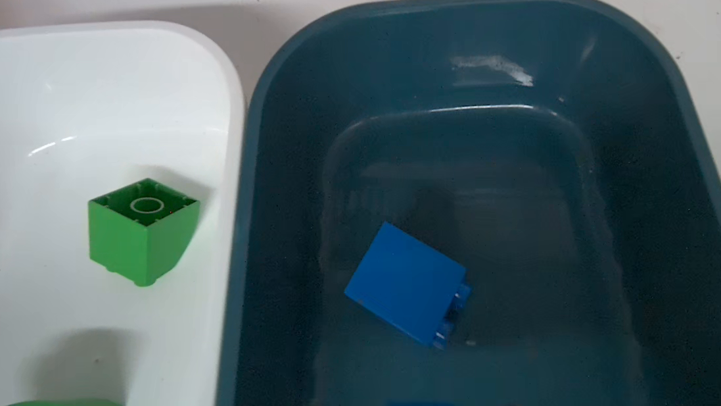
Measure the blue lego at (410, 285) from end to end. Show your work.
Actual size ≈ 4.1 cm
Opposite edges: (362, 258), (455, 312)
Apparent size = √((455 - 362)² + (312 - 258)²) = 108 px
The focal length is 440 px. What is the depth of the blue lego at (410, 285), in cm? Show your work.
Depth = focal length · actual size / apparent size = 440 · 4.1 / 108 = 16.7 cm
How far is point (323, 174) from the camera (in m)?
0.216
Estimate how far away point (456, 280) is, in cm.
17.1
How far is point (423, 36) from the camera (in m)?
0.194
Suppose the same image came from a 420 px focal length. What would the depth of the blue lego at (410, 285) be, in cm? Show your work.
Depth = focal length · actual size / apparent size = 420 · 4.1 / 108 = 15.9 cm
